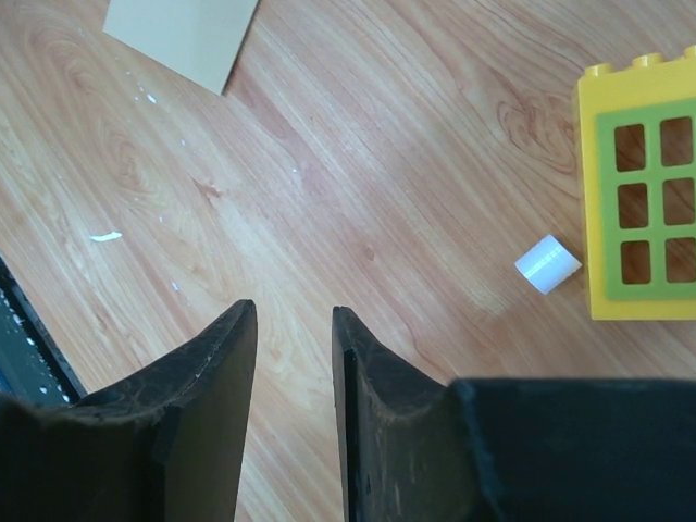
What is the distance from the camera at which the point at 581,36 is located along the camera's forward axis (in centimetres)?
21.3

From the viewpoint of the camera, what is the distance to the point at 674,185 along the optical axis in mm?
195

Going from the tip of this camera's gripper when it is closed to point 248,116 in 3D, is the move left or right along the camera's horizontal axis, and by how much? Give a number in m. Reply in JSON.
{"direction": "left", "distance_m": 0.042}

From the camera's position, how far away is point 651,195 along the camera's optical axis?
0.183 m

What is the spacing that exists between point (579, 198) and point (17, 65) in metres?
0.397

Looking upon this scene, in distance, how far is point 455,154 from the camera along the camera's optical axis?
0.780ft

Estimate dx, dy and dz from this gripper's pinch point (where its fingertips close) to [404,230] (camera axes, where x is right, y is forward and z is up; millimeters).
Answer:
(47, 104, 34)

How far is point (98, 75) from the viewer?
310 millimetres

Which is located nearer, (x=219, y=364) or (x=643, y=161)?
(x=219, y=364)

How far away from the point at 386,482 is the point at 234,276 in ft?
0.823

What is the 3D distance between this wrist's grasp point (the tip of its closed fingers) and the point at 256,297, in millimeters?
148

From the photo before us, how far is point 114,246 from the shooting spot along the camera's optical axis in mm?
327

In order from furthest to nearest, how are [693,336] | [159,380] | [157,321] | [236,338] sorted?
[157,321], [693,336], [236,338], [159,380]

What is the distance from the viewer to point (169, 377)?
83mm

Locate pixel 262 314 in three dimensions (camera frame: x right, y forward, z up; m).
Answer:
(-0.054, 0.291, -0.034)

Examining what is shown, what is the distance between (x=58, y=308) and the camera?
1.177 feet

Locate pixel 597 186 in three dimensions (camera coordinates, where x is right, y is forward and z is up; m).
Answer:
(0.097, 0.190, 0.029)

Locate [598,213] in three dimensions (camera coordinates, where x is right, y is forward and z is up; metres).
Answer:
(0.098, 0.192, 0.019)

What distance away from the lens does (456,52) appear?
9.07 inches

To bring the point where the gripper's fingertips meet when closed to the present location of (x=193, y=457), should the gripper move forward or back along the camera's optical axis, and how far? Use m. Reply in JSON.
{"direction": "back", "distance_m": 0.074}

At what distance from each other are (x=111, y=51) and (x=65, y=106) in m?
0.059

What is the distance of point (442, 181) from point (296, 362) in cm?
13.9

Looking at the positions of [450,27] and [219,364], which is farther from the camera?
[450,27]

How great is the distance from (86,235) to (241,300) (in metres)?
0.245

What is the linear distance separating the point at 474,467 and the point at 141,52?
0.335 meters

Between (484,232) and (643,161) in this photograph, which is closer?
(643,161)

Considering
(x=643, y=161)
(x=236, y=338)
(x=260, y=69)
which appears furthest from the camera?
(x=260, y=69)
